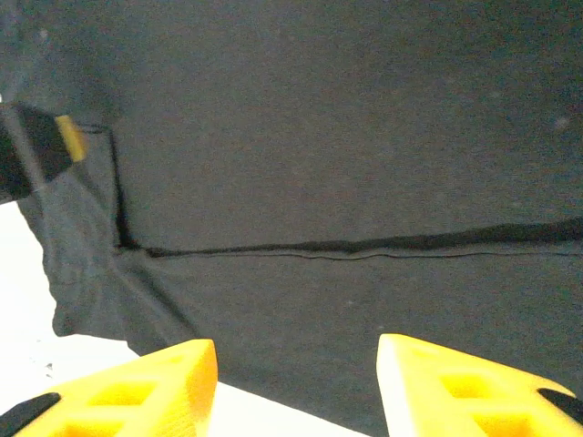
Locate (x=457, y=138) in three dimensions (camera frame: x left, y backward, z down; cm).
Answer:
(-7.3, -15.6, -3.5)

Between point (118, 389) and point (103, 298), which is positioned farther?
point (103, 298)

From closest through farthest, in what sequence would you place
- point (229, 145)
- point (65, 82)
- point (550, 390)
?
1. point (550, 390)
2. point (229, 145)
3. point (65, 82)

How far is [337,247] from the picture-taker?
20.7cm

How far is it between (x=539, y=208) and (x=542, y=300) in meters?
0.040

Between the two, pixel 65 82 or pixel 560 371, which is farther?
pixel 65 82

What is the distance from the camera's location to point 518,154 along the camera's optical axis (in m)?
0.144

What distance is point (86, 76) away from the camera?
32.7 cm

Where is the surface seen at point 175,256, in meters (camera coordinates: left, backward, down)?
(0.102, -0.309, 0.033)

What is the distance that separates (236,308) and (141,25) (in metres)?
0.226

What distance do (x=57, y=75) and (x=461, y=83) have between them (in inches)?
15.19

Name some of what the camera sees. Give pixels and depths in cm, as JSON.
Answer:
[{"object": "table", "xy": [23, 319], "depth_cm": 63.7}]

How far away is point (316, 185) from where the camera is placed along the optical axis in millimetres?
206

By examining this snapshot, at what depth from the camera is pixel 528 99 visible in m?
0.137

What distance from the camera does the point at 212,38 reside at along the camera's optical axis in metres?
0.226

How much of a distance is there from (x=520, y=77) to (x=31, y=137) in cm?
28.5

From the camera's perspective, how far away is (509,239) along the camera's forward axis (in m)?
0.153

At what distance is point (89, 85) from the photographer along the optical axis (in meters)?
0.327
